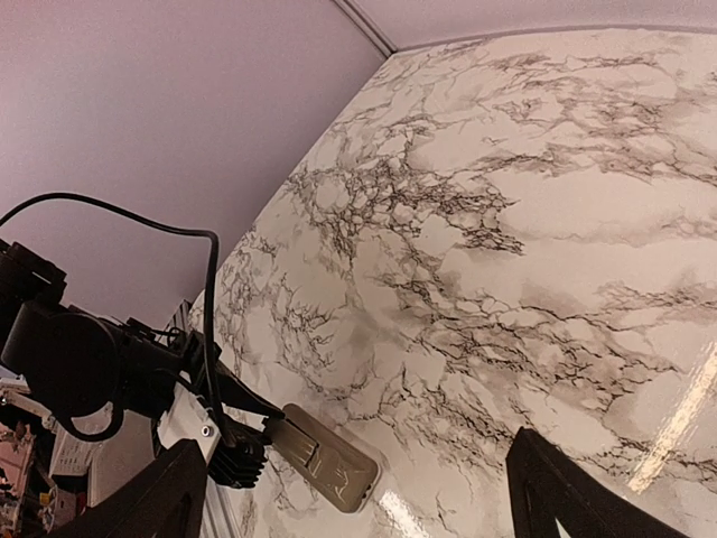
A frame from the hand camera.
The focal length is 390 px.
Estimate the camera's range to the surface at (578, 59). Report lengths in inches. 14 in.
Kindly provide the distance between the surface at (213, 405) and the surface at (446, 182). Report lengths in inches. 12 in.
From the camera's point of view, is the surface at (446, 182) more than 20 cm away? Yes.
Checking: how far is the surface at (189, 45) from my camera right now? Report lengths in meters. 0.62 m.
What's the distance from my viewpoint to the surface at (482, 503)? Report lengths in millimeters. 204 mm.
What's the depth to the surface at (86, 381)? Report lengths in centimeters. 17 cm.
